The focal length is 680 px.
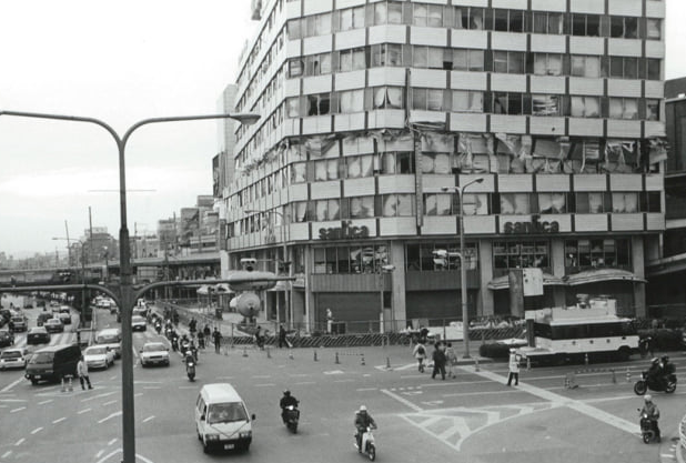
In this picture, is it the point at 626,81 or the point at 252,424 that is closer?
the point at 252,424

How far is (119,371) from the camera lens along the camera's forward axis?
127 feet

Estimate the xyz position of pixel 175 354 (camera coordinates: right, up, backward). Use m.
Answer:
(-11.36, -8.38, -45.68)

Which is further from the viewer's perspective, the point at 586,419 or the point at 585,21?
the point at 585,21

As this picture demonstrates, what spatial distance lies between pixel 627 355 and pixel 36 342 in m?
46.2

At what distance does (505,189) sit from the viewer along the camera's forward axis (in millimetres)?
56529

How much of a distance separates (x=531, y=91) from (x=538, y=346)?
91.6 ft

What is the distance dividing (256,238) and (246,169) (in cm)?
997

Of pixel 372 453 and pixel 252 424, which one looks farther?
pixel 252 424

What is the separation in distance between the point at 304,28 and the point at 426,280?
2327 cm

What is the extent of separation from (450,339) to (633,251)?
73.5ft

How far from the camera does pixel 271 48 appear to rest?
212 feet

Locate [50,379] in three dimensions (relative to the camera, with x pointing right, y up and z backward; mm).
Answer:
(-14793, -7466, -33794)

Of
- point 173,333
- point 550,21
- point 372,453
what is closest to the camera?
point 372,453

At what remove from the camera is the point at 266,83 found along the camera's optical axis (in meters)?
66.2

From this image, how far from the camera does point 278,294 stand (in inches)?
2769

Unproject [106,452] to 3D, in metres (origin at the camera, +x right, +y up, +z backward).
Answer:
(-6.91, -6.44, -19.48)

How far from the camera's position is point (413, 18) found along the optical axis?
54.6 m

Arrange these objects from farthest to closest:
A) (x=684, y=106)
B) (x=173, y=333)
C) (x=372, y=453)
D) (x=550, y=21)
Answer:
(x=684, y=106) → (x=550, y=21) → (x=173, y=333) → (x=372, y=453)

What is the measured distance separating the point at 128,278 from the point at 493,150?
47.2 m

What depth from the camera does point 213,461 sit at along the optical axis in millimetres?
18425

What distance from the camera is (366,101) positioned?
54590 mm

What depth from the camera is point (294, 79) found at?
56.7m
